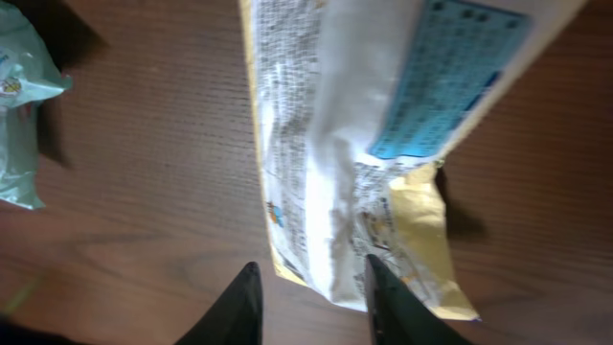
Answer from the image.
Looking through the wrist camera, the vertical separation between the gripper's forward line and the green packet at x=33, y=82 is 1.9 in up.
Projected onto the approach axis, the distance from the fingertips to the green packet at x=33, y=82 comes to 3.1 in.
Measured left/right from the fingertips, the green packet at x=33, y=82 sits 5.1 in to the left.
